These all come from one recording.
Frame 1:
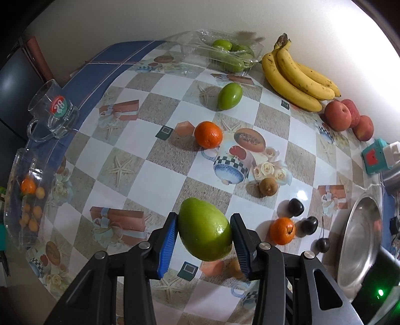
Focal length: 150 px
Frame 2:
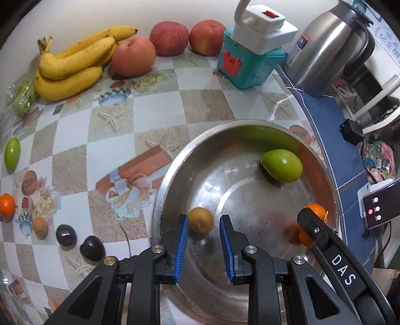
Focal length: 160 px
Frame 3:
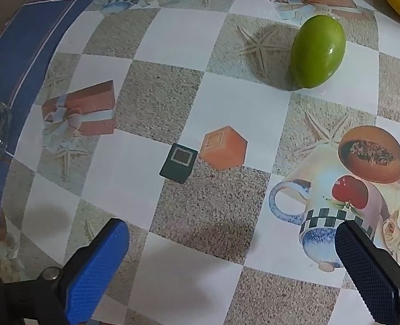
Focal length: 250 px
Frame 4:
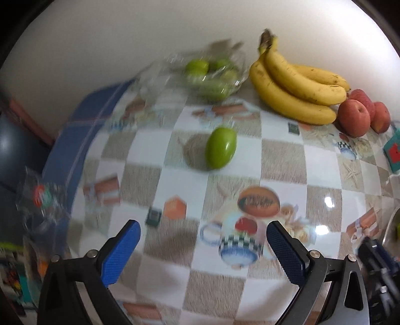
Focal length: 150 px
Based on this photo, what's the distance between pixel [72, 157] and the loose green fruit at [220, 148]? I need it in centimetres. 34.5
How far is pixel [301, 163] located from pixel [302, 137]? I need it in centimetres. 4.6
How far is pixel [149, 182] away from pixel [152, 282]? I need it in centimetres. 13.8
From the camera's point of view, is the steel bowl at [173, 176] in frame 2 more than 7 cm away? Yep
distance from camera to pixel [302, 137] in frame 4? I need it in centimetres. 19.5
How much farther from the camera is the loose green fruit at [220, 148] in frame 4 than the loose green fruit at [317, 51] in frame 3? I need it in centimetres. 4.1
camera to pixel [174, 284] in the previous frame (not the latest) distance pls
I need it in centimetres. 15.2
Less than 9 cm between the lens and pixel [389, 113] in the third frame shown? Nope
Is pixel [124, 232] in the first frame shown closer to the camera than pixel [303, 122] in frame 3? Nope
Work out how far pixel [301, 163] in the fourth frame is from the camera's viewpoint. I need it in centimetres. 18.1
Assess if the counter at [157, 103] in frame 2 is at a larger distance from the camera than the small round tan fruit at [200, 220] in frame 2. Yep
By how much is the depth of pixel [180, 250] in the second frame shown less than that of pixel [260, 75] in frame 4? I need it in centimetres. 11.0
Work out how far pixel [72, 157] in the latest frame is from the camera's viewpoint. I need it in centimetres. 26.8
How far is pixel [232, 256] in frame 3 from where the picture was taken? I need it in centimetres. 14.9
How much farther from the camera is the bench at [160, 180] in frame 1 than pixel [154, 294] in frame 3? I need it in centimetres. 5.3
